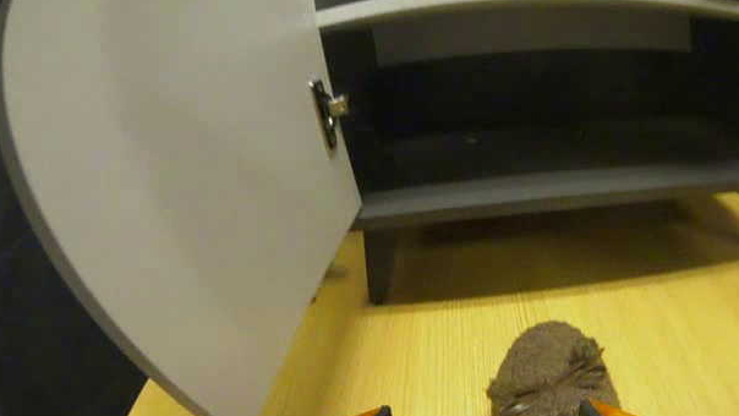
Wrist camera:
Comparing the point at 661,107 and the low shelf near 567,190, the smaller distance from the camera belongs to the low shelf near 567,190.
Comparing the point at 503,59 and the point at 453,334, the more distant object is the point at 503,59.
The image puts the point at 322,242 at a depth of 27.0 centimetres.
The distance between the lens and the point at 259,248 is 20.3 centimetres.
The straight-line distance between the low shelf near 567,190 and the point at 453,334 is 17.2 centimetres.
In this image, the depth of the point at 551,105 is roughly 47.2 centimetres.
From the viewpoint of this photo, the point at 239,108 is 19.5 centimetres away.
